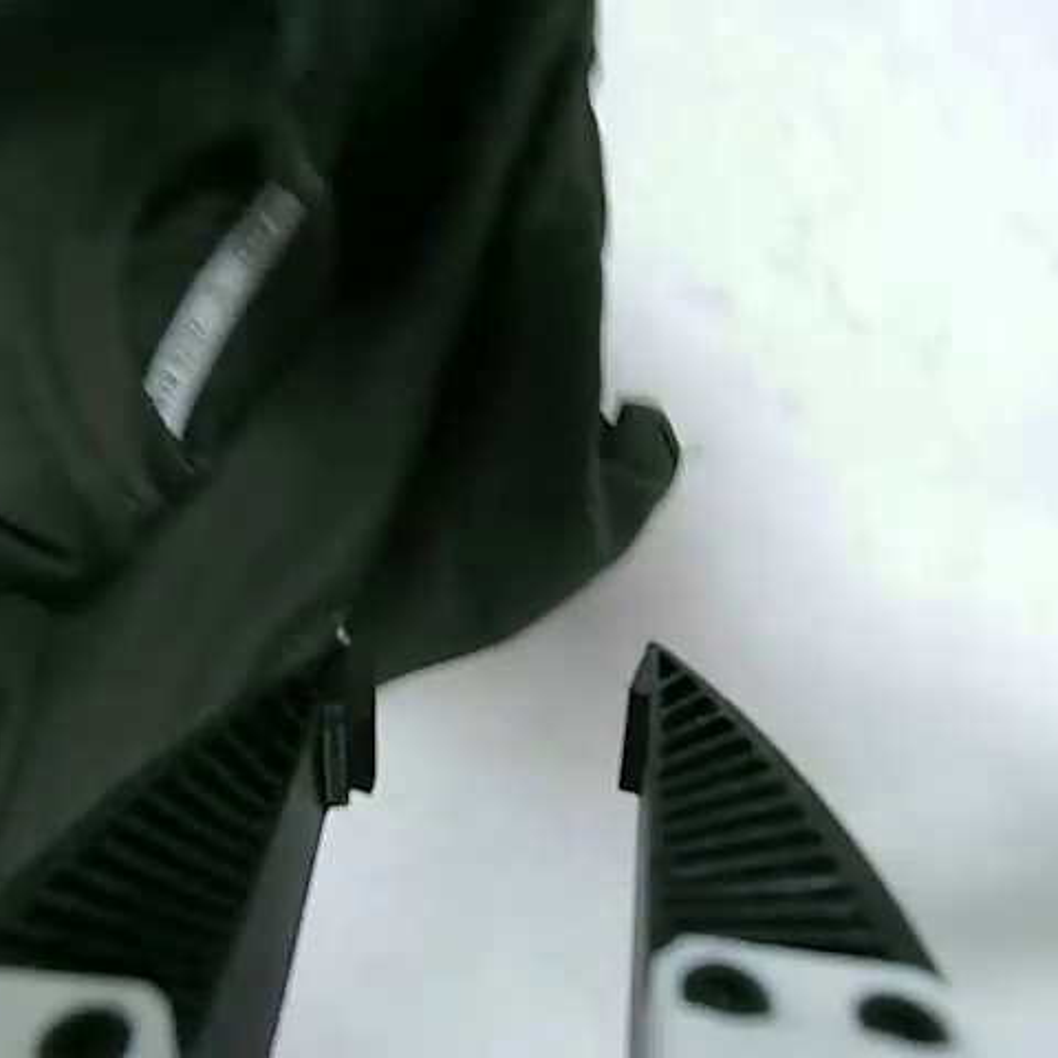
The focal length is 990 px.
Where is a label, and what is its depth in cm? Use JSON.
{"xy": [223, 309], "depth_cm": 24.0}
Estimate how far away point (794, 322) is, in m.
0.247
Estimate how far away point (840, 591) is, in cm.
25.4
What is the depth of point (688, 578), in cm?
25.6
